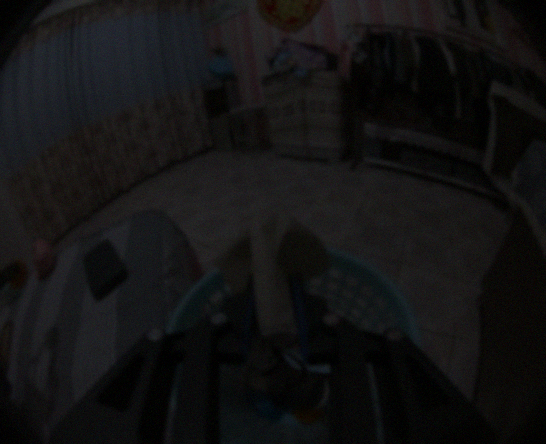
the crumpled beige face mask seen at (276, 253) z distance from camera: 110mm
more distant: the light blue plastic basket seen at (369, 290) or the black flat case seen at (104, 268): the black flat case
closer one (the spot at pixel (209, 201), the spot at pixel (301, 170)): the spot at pixel (209, 201)
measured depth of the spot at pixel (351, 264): 235mm
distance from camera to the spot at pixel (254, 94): 2379mm
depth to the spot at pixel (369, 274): 218mm
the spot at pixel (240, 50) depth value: 2045mm
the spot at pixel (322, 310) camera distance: 86mm
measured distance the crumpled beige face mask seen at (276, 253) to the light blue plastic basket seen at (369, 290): 172mm
